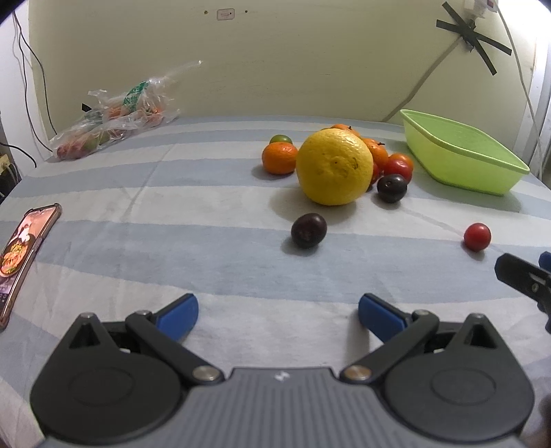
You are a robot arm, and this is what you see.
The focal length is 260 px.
If the picture were rotated 90 degrees clockwise, would the dark plum appear above or below the lone red fruit at (x=477, y=236)?
Above
A tight bounding box around the lone red fruit at (x=477, y=236) must grow to also include the dark plum. Which side edge has to be pushed outward, the left or right one?
Left
Which edge of the photo, left or right, is the striped cloth at (x=172, y=213) nearer to?
Left
Which way should the gripper drift, left or right, to bump into the empty green tub at (x=461, y=151)?
Right
